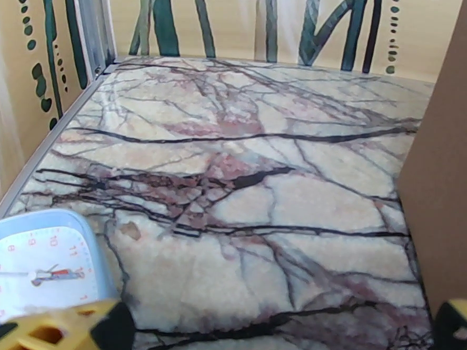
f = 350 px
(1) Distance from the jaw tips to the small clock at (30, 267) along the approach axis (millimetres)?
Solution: 51 mm more.
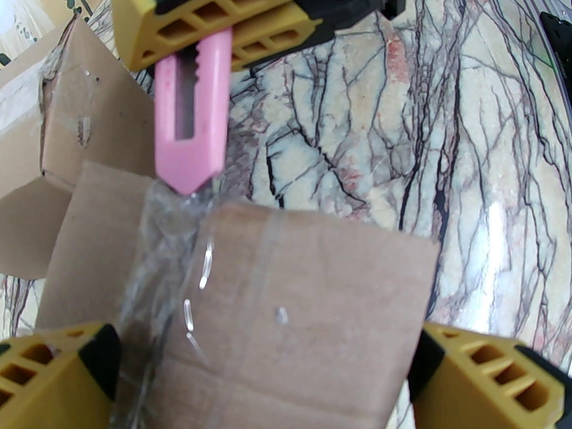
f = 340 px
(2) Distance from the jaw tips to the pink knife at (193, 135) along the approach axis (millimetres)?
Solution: 37 mm more.
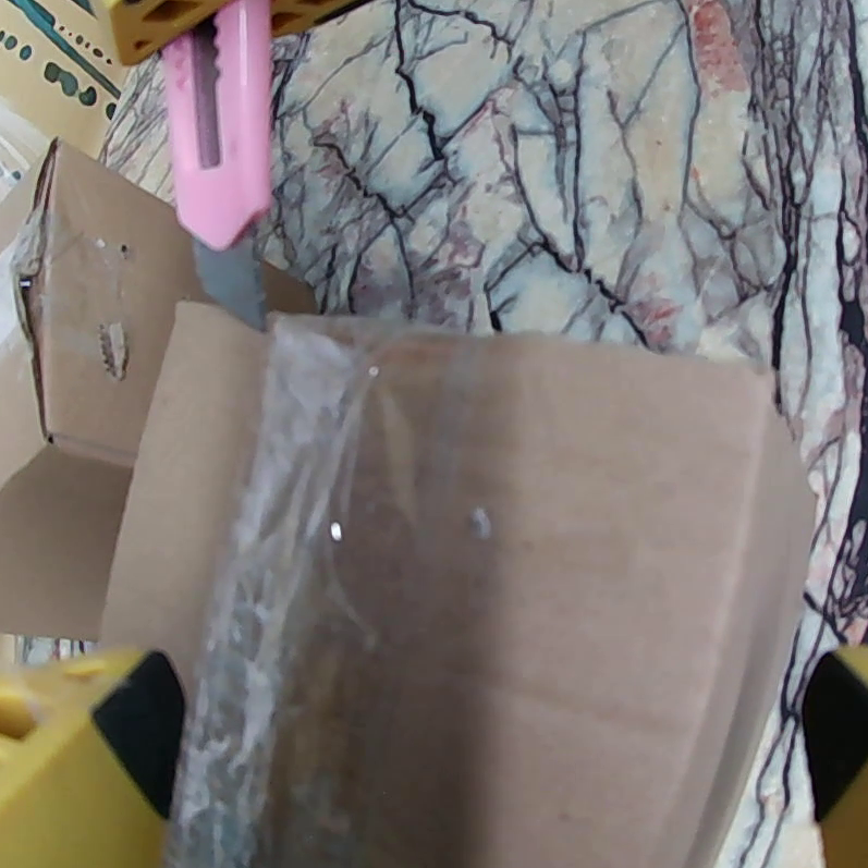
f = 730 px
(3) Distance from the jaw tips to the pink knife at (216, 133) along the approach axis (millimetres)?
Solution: 80 mm more.
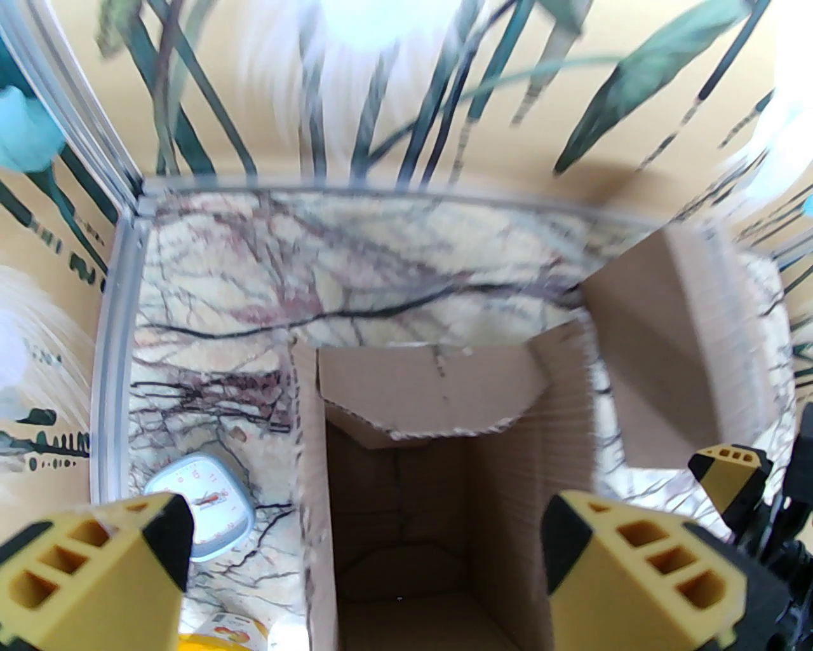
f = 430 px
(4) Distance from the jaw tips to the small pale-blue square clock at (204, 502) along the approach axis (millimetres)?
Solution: 158 mm more.
